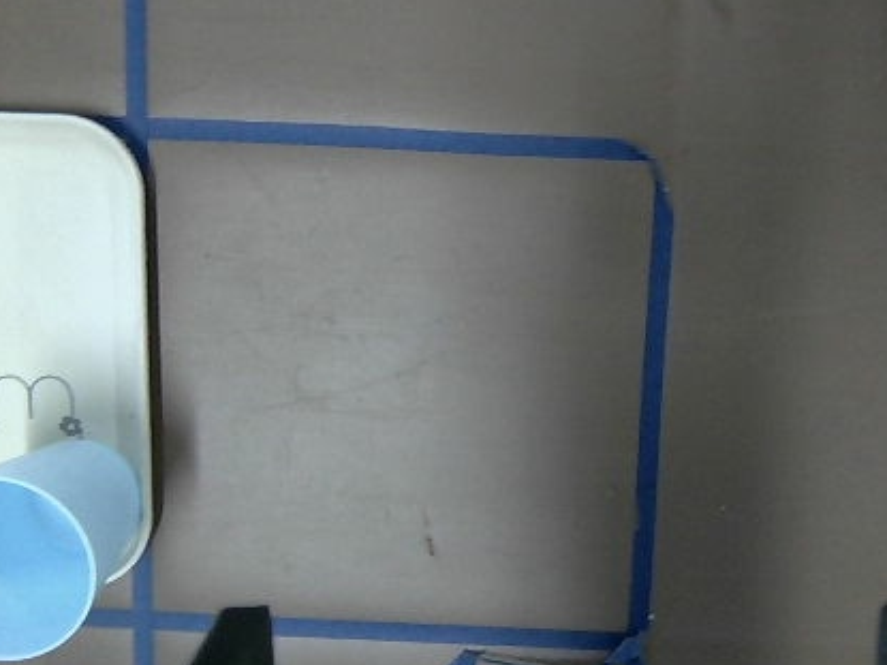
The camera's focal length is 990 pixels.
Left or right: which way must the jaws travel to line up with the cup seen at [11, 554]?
left
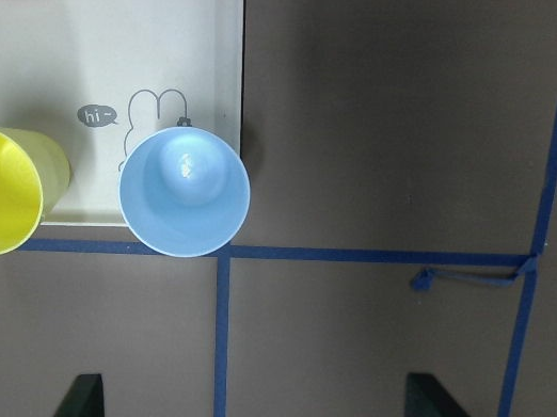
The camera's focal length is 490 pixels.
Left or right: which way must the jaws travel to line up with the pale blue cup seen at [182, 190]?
left
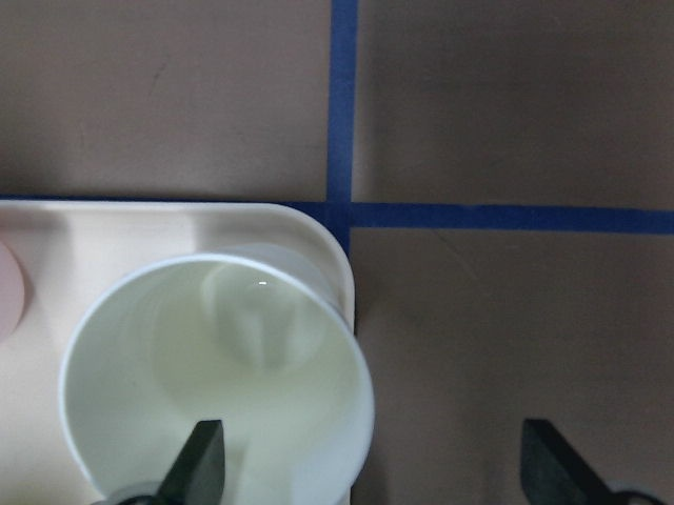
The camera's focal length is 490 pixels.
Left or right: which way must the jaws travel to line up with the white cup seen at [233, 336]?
left
